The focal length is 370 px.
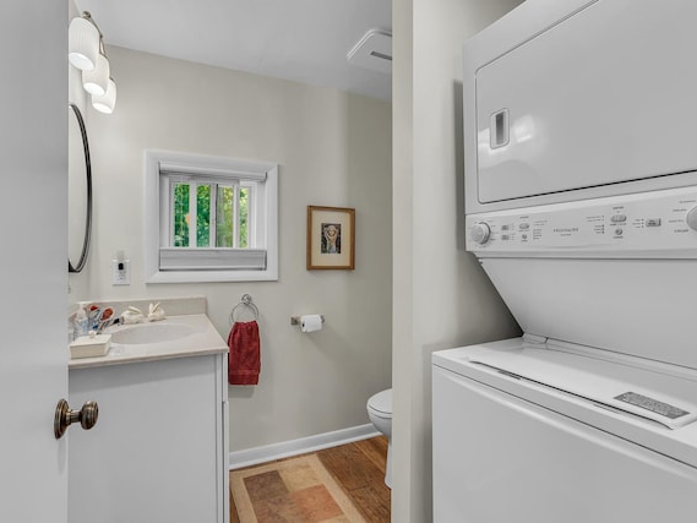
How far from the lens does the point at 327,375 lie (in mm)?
2544

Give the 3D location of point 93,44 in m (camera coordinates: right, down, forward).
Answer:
(-0.95, -0.81, 1.36)

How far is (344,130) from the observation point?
8.46ft

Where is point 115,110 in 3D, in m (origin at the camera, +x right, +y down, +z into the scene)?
(-1.27, -0.83, 2.00)

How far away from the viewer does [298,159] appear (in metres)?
2.43

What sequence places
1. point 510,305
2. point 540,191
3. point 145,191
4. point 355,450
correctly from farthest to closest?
point 355,450, point 145,191, point 510,305, point 540,191

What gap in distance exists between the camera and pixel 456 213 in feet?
4.09

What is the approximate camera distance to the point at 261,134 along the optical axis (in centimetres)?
234

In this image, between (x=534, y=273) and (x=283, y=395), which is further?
(x=283, y=395)

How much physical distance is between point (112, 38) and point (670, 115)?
95.9 inches

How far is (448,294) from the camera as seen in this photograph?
123cm

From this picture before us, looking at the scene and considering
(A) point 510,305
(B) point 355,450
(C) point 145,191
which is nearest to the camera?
(A) point 510,305

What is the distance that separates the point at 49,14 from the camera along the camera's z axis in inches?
26.0

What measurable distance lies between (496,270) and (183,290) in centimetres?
176

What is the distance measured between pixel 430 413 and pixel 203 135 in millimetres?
1961

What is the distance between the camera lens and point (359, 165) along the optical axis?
2.63 m

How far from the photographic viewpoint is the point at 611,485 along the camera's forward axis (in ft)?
2.15

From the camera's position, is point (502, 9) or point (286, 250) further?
point (286, 250)

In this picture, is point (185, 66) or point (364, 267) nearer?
point (185, 66)

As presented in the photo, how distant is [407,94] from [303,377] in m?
1.90

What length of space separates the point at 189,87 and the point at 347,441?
250 cm

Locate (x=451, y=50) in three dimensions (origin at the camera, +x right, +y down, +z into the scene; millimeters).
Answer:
(340, -698, 1222)

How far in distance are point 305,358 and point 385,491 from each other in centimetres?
91
